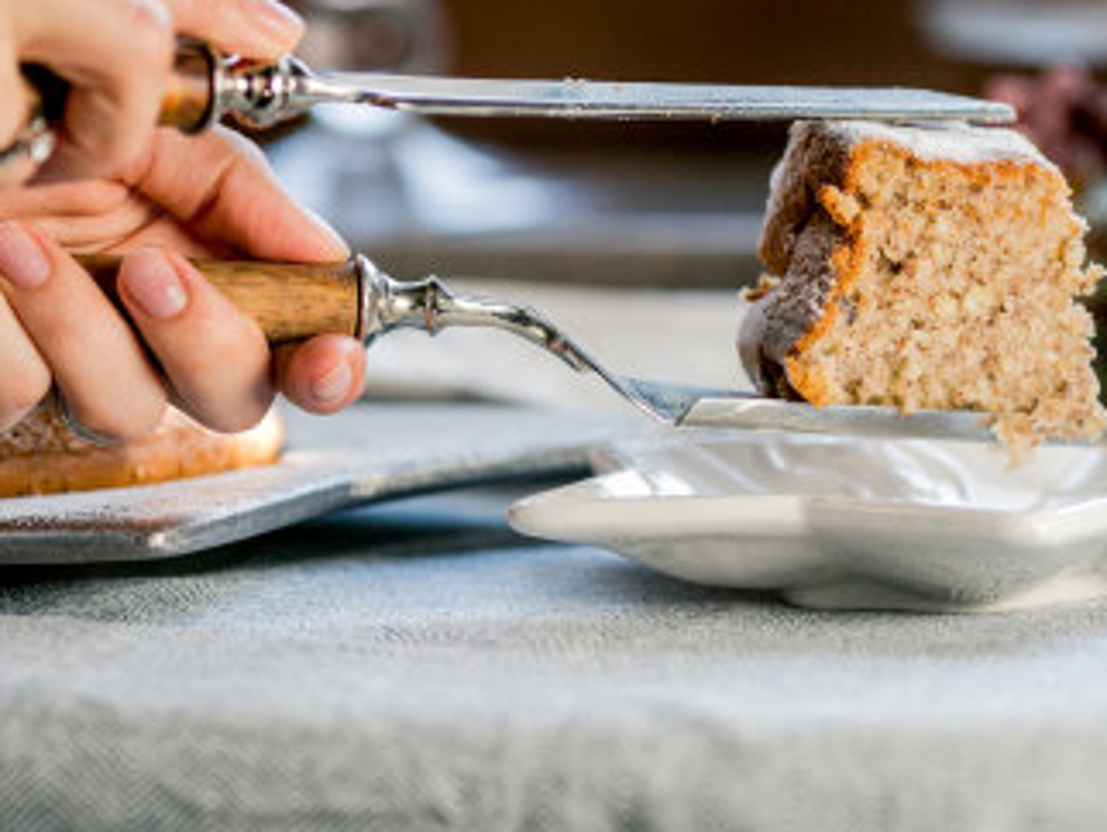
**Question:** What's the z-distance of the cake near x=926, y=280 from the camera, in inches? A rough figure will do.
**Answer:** 38 inches

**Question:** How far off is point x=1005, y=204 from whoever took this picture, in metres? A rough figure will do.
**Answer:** 0.96 metres

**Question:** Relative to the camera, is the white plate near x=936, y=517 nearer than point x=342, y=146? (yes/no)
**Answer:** yes

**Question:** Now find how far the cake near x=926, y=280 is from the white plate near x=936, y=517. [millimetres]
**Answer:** 65 millimetres

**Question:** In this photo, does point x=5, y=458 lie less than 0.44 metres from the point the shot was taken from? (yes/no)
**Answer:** no

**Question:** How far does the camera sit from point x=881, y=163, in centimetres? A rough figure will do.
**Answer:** 95 centimetres

